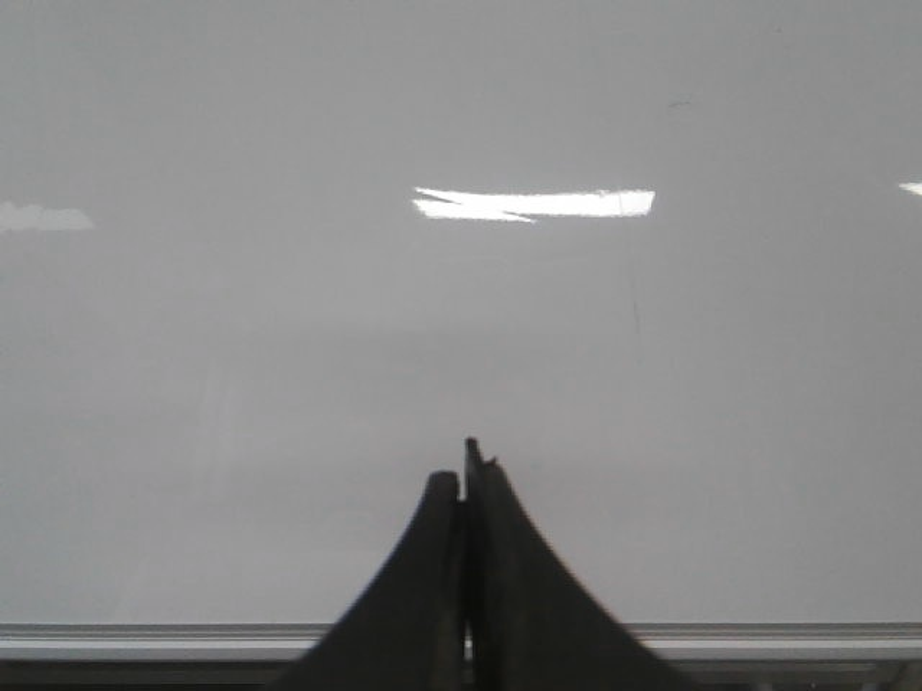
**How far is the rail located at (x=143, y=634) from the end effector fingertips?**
approx 31.3 cm

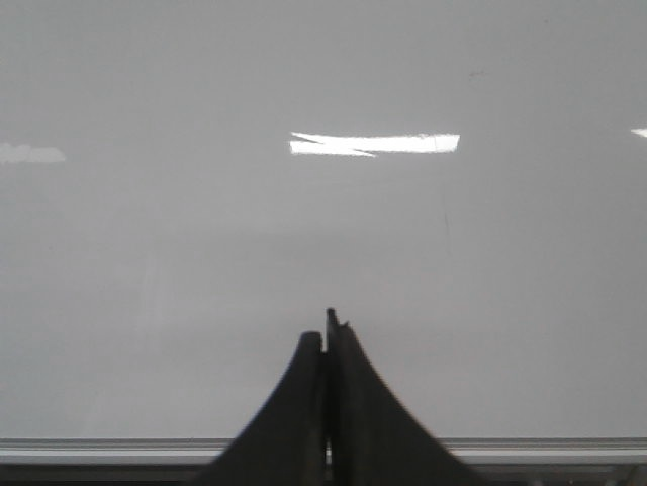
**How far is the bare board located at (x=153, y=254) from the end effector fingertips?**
approx 25.7 cm

